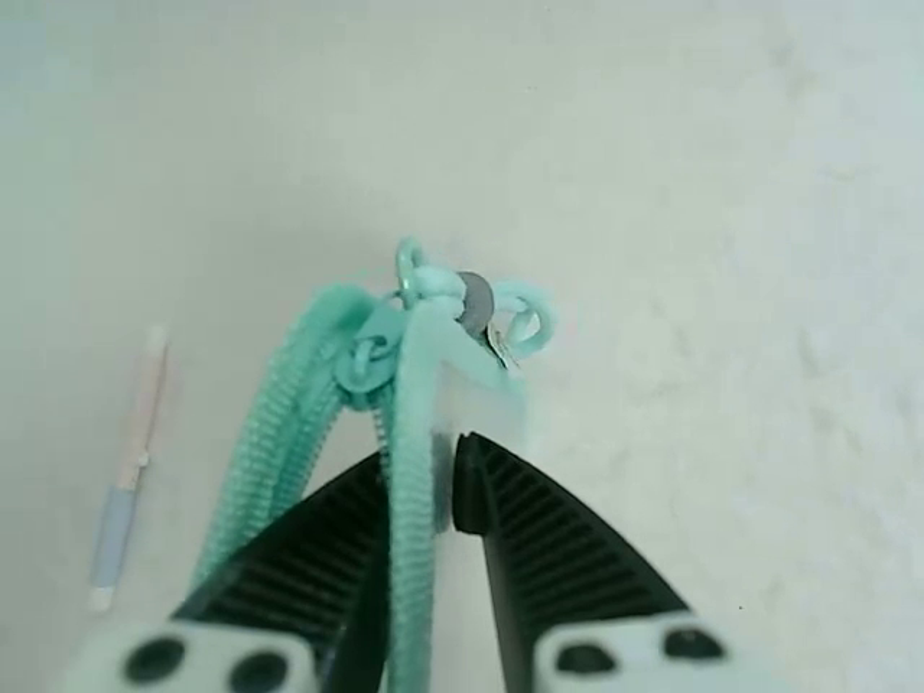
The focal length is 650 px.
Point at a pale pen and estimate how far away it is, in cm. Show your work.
Pixel: (126, 462)
Endpoints: (95, 609), (164, 329)
Apparent span = √((164 - 95)² + (609 - 329)²) = 288 px
Real span ≈ 13.8 cm
Depth = focal length × real span / apparent span = 650 × 13.8 / 288 = 31.1 cm
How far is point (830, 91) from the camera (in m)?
0.268
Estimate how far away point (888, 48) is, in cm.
26.6
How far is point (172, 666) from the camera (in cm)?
7.4
